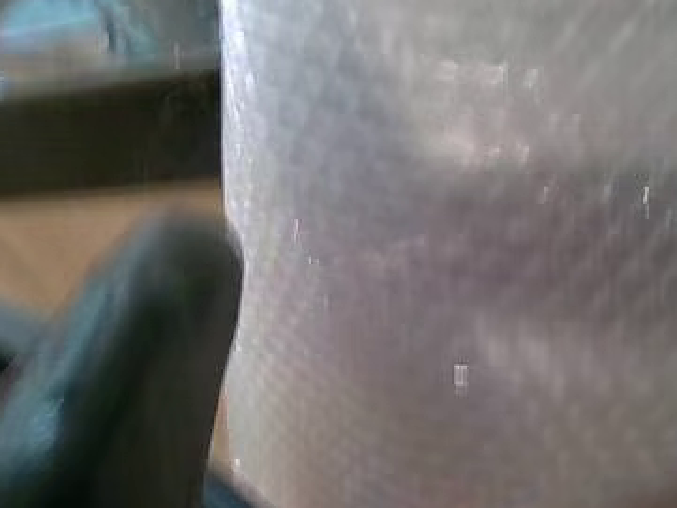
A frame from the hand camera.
[request] What's the 3D distance point (289,104) to point (494,328)? No need to be exact.
[reply] 7cm
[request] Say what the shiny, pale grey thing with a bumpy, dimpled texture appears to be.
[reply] It appears to be a sheet of bubble wrap.
[request] What distance separates point (162,261) from the camera? No need to be exact.
[reply] 8cm
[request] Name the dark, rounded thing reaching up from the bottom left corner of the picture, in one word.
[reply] Finger
[request] What is the range offset of point (404,420) behind point (466,68)? No need to be exact.
[reply] 5cm
[request] How far away does the bubble wrap @ (481,225) sit from the point where this was shot? No need to be exact.
[reply] 15cm
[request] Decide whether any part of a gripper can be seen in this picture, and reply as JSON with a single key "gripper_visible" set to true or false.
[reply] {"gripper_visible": true}
